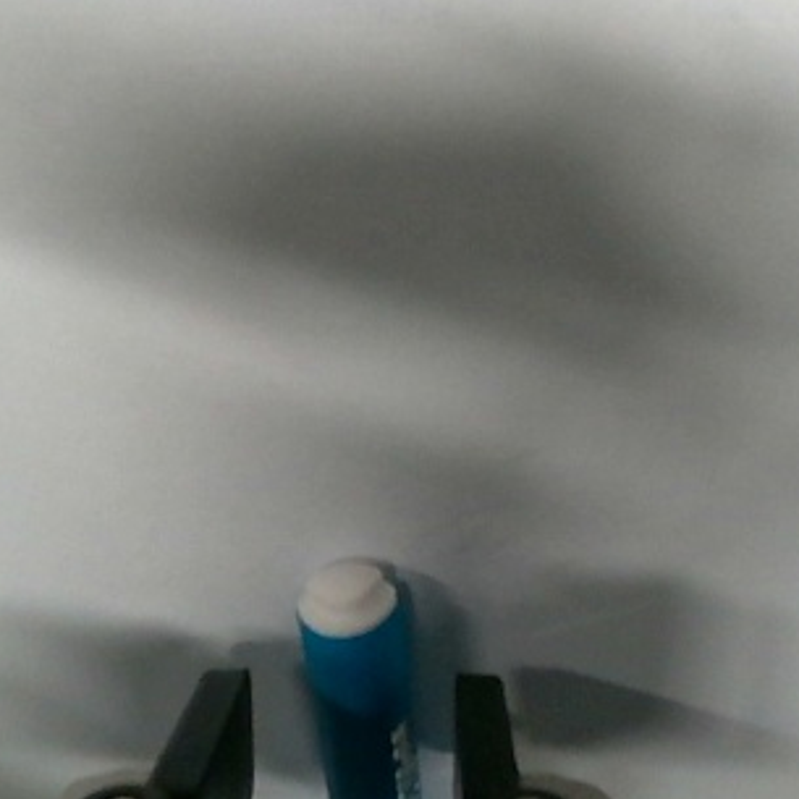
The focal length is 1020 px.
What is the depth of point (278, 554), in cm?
16.2
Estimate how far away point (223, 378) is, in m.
0.15
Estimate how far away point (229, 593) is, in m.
0.16
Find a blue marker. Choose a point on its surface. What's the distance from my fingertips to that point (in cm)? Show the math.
Where the fingertips would meet: pixel (358, 737), depth: about 16.4 cm
Blue marker: pixel (352, 614), depth: about 15.0 cm
Ahead = object depth - fingertip depth = 15.0 - 16.4 = -1.4 cm
Right of the fingertips: about 0.0 cm
Down from the fingertips: about -2.3 cm
Distance = sqrt(ahead^2 + right^2 + down^2) = sqrt((-1.4)^2 + 0.0^2 + (-2.3)^2) = 2.7 cm
